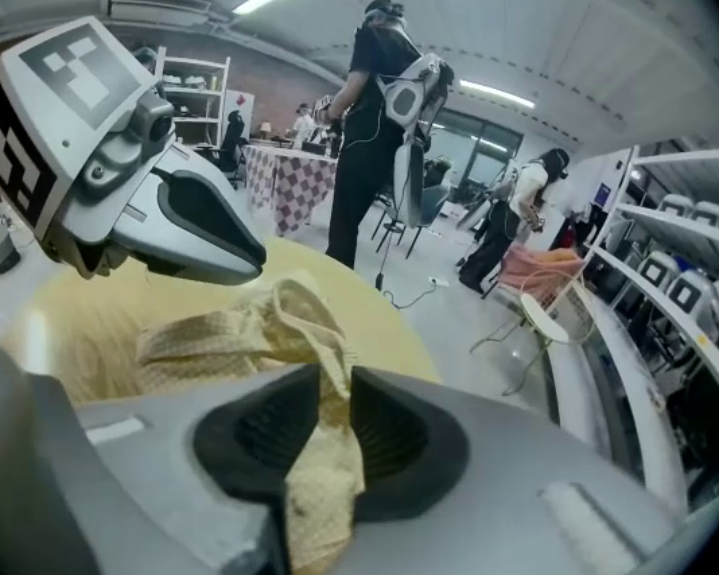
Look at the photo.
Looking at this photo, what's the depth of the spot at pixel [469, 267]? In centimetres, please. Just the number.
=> 218.7
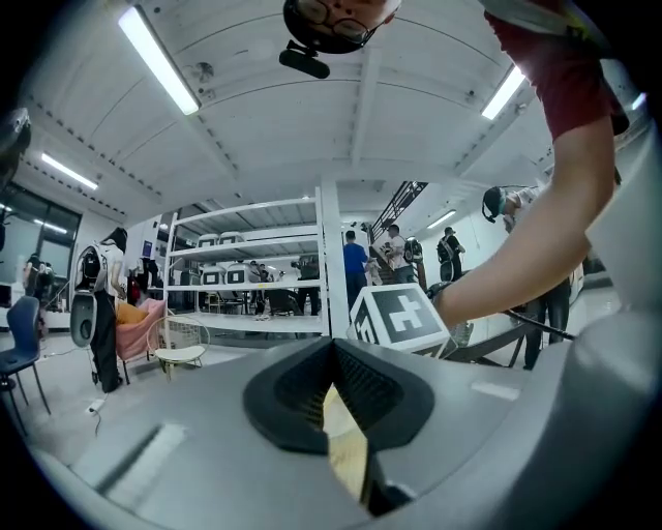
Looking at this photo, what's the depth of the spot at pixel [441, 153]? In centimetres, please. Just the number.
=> 202.6
